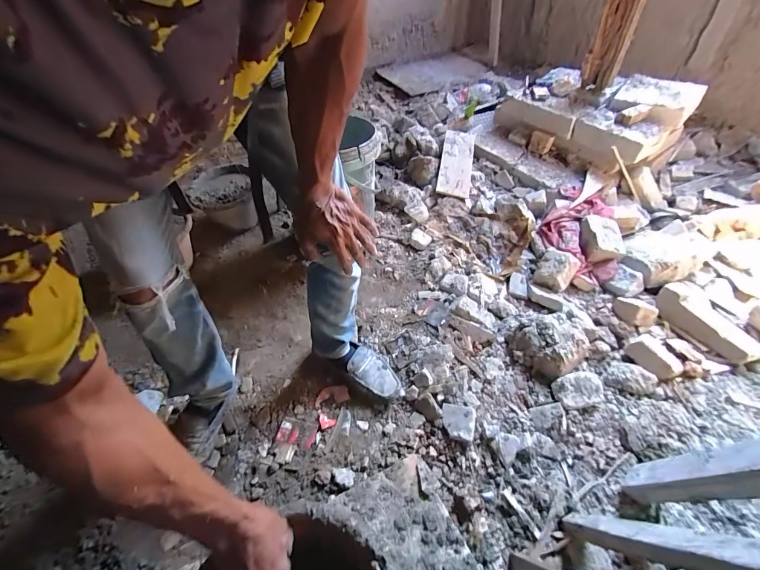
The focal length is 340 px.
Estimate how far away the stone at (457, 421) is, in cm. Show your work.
Opposite edges: (459, 405), (459, 441)
True size: about 8.4 cm
Size in pixels = 441 - 405 = 36 px
Depth = focal length * true size / size in pixels = 340 * 8.4 / 36 = 79.3 cm
